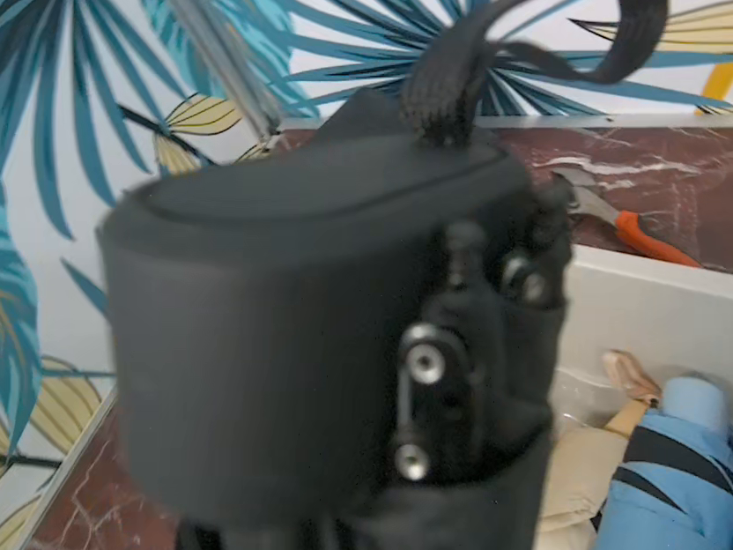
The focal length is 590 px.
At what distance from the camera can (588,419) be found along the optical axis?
0.363 metres

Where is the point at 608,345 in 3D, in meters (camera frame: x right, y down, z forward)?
(0.131, 0.035, 0.322)

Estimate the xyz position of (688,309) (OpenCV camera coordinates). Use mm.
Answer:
(146, 15, 268)

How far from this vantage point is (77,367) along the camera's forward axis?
634 mm

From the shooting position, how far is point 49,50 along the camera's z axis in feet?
1.862

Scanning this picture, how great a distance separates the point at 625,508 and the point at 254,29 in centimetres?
60.3

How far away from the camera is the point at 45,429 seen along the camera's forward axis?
613mm

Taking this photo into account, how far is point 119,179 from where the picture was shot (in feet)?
2.124

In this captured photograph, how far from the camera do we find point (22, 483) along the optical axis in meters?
0.600

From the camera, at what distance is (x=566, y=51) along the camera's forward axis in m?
0.529

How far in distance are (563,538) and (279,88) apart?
0.600 metres

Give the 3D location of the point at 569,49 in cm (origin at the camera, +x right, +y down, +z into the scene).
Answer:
(18.2, -18.8, 52.6)

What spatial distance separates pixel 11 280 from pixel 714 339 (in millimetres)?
577

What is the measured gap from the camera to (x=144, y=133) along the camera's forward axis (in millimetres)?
664

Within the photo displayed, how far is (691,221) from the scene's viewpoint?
1.452 feet
